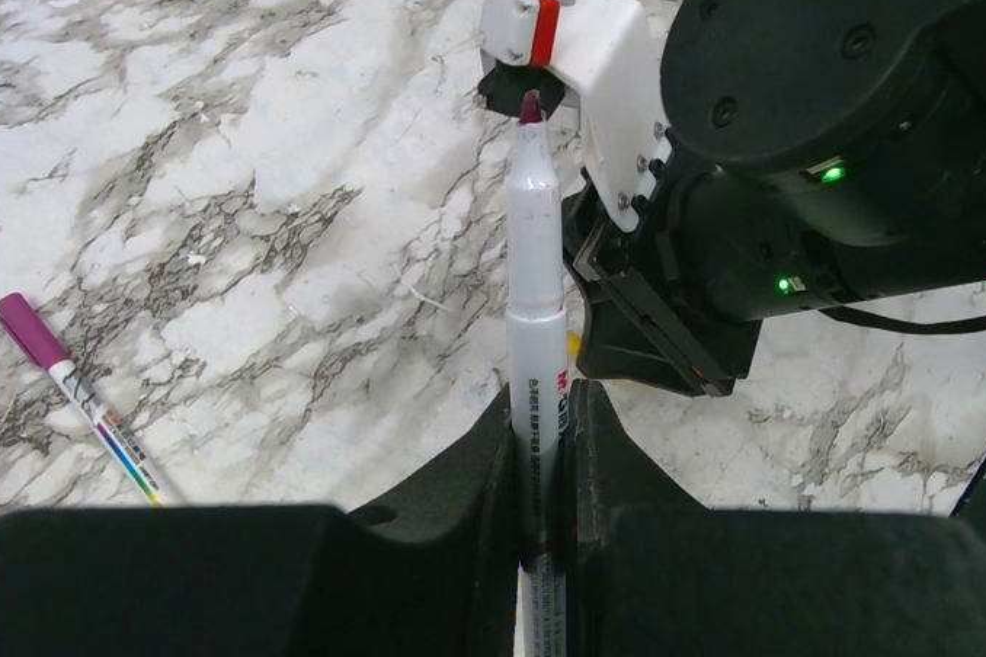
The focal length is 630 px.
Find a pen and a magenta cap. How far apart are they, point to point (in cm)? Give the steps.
Pen: pixel (535, 231), depth ≈ 9.5 cm
Magenta cap: pixel (21, 321), depth ≈ 29.4 cm
Offset across the image ≈ 25.8 cm
Depth offset = 29.4 - 9.5 = 19.9 cm
Total distance = √(offset across the image² + depth offset²) = √(25.8² + 19.9²) = 32.6 cm
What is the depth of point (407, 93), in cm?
38.3
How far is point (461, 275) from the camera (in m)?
0.354
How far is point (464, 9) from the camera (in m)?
0.411
